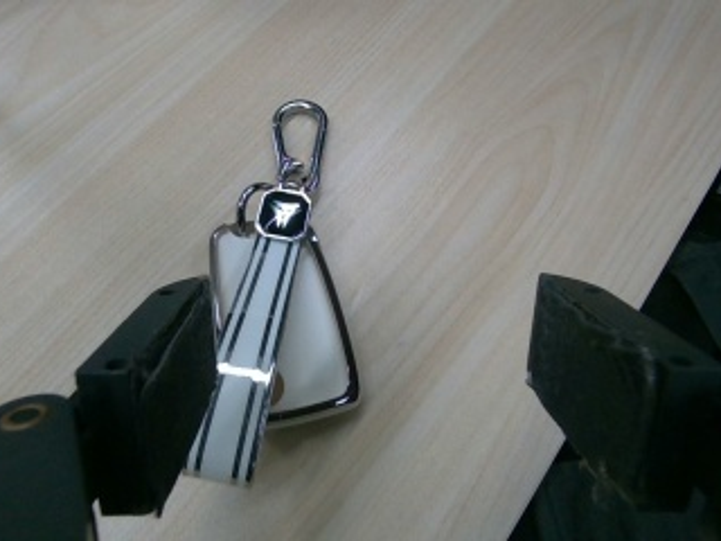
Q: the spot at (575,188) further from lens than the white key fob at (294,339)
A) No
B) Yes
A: B
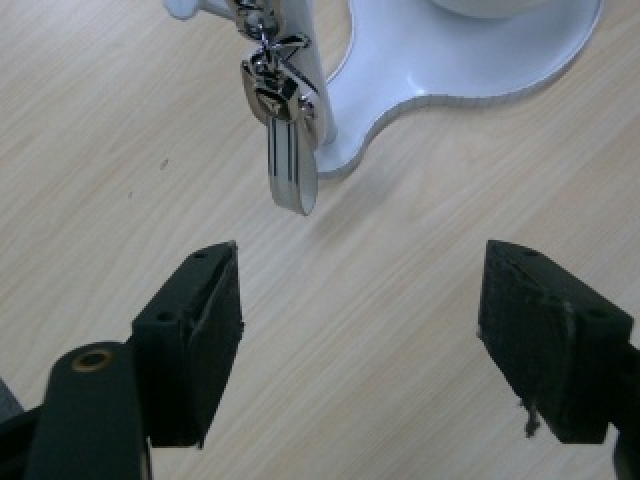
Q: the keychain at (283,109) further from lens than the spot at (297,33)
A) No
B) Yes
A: B
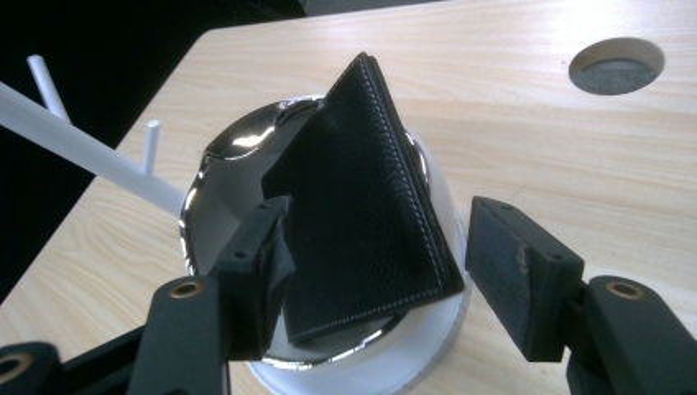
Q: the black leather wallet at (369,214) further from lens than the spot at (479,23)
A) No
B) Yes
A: A
